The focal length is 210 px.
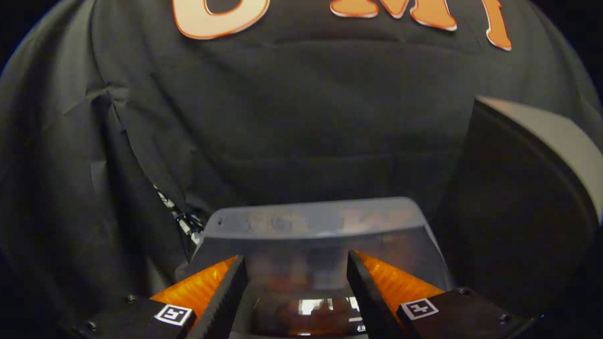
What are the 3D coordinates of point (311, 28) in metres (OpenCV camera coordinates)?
(0.028, -0.404, 0.418)

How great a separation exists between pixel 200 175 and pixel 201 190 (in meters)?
0.073

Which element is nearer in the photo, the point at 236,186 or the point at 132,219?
the point at 132,219

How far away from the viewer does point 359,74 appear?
49.3 centimetres

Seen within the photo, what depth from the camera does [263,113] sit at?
580 mm

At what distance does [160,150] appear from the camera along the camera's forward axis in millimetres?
601

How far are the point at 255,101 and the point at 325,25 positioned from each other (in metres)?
0.311

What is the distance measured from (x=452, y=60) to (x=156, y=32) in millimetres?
901

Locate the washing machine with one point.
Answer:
[315,237]

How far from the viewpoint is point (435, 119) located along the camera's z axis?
21.59 inches

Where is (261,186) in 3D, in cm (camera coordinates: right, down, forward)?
(-14.3, 7.0, 74.5)

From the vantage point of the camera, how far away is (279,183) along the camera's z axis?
731 millimetres

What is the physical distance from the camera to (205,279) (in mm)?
105

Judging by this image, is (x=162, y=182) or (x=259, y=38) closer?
(x=259, y=38)

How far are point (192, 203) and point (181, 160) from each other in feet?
0.651

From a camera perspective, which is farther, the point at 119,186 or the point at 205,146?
the point at 205,146

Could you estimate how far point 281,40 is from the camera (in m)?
0.446

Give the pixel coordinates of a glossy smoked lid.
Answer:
[315,310]

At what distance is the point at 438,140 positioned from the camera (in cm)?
59.0
